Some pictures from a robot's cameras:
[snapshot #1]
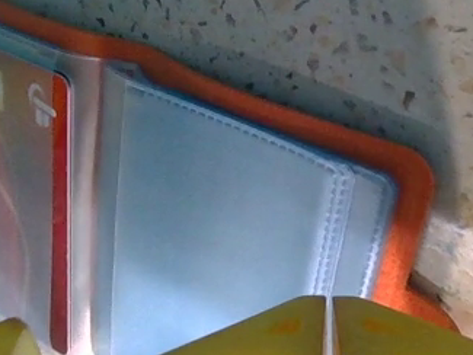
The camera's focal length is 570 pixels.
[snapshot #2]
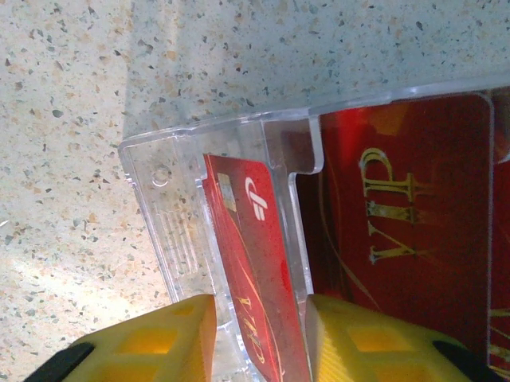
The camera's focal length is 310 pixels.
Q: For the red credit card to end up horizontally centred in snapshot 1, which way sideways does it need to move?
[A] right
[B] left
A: [A] right
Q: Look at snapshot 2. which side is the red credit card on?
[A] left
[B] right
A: [B] right
